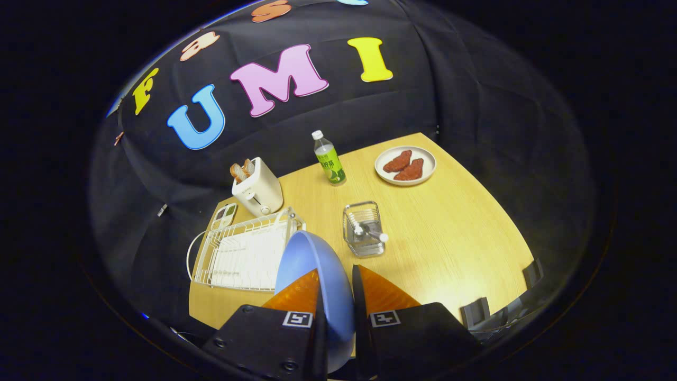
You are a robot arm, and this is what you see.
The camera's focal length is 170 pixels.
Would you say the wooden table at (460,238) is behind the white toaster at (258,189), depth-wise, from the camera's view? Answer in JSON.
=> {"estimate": false}
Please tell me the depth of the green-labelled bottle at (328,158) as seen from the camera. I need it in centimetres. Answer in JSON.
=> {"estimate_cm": 48.3}
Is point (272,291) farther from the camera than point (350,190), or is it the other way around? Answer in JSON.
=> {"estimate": "point (350,190)"}
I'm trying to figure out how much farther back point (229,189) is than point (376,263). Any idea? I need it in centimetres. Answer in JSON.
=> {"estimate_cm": 45.6}
